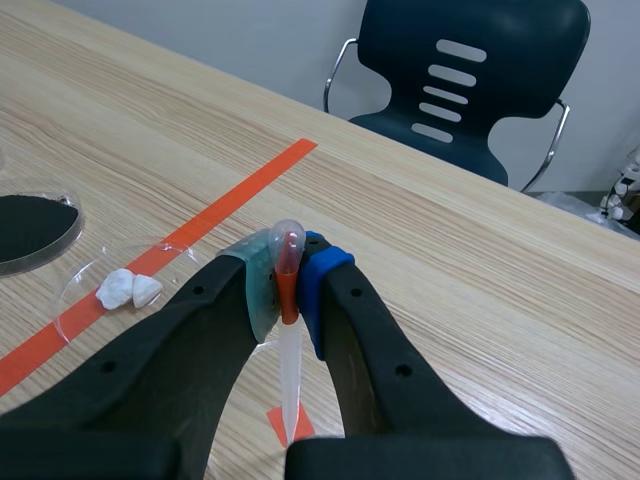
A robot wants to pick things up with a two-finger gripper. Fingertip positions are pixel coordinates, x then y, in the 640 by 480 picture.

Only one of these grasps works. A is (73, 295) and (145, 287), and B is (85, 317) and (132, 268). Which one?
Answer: B

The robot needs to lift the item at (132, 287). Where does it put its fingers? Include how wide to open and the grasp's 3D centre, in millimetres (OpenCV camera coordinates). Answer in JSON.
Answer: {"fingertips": [[96, 284], [167, 301]], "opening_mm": 49, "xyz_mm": [-124, 35, 248]}

